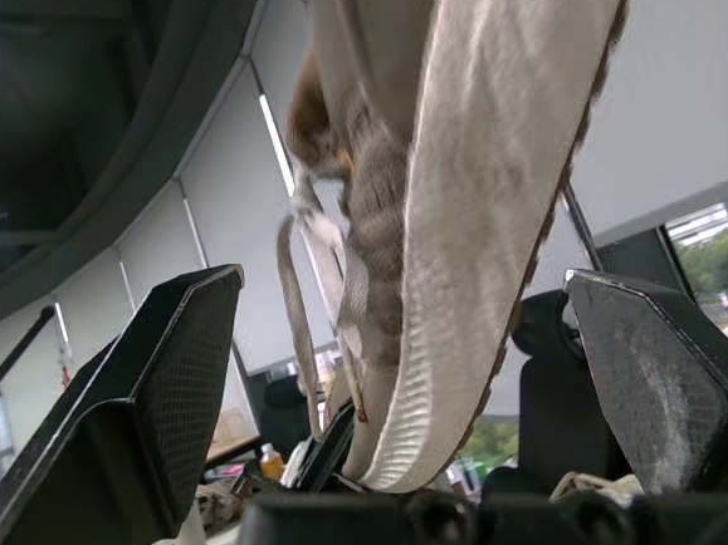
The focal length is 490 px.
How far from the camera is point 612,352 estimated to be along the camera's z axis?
8.8 cm

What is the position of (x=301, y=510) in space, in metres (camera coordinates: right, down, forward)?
(-0.006, 0.022, 0.045)

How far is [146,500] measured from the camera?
0.224 feet

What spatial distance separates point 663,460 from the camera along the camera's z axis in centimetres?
7.4

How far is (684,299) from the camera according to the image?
7.7 cm

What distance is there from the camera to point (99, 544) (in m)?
0.063

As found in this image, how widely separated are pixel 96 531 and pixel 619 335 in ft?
0.278

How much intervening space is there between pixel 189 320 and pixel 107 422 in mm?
20

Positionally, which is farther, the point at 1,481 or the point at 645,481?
the point at 645,481

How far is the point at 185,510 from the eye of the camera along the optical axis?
7.4cm

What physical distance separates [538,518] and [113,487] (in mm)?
53

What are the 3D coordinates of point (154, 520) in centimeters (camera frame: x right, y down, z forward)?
(-3.0, 3.5, 7.0)

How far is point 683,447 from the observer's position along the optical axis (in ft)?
0.228

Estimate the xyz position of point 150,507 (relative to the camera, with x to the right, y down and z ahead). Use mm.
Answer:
(-30, 33, 69)

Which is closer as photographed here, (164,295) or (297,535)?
(297,535)

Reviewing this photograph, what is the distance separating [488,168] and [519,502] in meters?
0.065

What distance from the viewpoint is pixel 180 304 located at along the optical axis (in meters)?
0.078

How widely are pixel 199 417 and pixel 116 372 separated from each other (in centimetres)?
2.0

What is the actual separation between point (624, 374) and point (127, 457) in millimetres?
79

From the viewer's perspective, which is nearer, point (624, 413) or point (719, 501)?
point (719, 501)

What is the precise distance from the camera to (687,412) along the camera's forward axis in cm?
6.8
